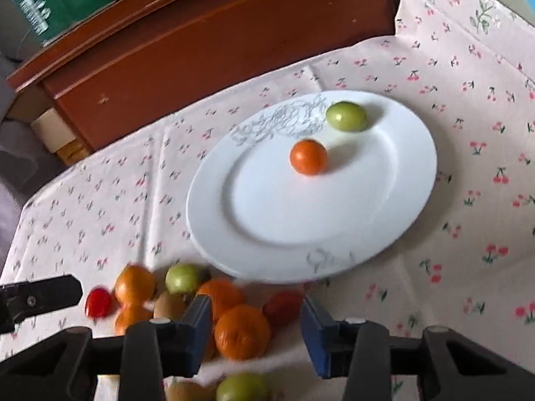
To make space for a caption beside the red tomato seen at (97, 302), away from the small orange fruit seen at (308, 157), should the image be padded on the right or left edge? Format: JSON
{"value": "left"}
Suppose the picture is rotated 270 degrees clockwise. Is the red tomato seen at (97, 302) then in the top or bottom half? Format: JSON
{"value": "bottom"}
